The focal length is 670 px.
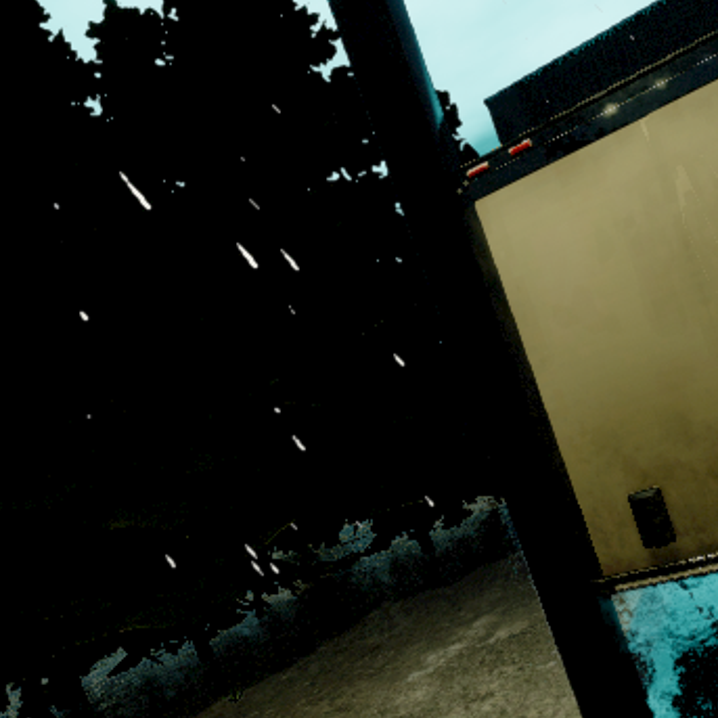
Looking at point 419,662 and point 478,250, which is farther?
point 419,662

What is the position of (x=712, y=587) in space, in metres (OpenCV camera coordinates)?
(3.31, 2.13, 5.61)

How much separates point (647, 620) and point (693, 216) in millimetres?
3903

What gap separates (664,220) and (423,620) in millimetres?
6436

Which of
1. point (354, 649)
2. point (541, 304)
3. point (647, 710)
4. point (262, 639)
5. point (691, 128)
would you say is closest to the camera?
point (647, 710)

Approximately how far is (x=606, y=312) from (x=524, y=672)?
358cm

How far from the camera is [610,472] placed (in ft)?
11.5

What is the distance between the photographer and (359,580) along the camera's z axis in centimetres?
1259

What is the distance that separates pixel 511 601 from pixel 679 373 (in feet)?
16.9

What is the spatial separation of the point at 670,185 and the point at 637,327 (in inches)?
28.0

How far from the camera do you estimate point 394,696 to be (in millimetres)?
6103

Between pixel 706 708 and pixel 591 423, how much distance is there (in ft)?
6.94

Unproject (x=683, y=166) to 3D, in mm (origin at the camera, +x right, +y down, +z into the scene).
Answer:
(1608, -947, 3249)

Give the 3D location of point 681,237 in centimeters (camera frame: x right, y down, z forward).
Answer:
(162, -61, 326)

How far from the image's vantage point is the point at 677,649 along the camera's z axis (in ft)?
15.4

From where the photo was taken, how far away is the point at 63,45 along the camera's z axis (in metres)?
12.2

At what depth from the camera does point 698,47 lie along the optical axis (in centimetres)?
322

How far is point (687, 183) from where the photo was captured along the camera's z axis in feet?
10.6

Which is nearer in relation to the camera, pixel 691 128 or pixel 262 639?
pixel 691 128

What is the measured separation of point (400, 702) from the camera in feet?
19.3

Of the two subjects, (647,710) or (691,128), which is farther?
(691,128)

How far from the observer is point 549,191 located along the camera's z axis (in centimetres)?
361

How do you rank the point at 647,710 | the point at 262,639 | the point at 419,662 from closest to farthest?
the point at 647,710 < the point at 419,662 < the point at 262,639
